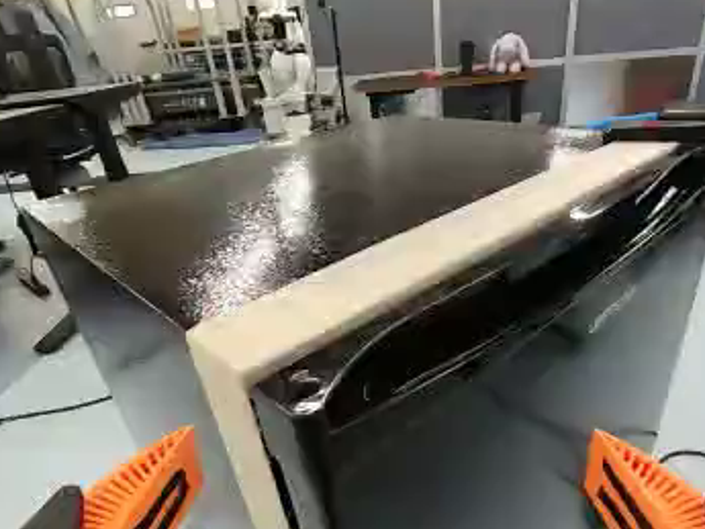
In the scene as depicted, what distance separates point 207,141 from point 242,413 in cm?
558.0

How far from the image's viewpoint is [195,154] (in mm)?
5061

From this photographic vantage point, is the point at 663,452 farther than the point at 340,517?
Yes

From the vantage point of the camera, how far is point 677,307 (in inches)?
16.74

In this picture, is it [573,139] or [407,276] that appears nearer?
[407,276]

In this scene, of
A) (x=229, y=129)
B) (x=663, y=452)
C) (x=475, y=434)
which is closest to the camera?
(x=475, y=434)

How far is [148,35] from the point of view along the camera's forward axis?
21.246 ft

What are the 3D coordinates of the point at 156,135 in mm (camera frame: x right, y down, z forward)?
(-2069, -1328, 5634)

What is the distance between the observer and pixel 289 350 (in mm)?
191

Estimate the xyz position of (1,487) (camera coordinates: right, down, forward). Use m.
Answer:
(-0.889, 0.566, 1.231)

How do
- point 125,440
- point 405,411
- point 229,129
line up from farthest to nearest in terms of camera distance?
point 229,129 > point 125,440 > point 405,411

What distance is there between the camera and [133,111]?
5.751 meters

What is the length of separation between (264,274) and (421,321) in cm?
9.1

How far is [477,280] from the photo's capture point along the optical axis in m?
0.236

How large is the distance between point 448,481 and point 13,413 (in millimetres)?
1732

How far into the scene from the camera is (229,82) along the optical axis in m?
5.562

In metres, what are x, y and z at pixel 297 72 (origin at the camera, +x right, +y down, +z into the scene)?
(-0.287, -1.014, 2.839)

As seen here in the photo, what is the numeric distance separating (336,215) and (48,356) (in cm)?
191.3

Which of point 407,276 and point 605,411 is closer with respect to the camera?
point 407,276

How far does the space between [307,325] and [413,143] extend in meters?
0.347

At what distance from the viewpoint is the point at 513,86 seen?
310.2 cm

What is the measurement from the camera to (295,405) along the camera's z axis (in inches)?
6.62

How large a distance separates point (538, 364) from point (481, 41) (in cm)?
349.1
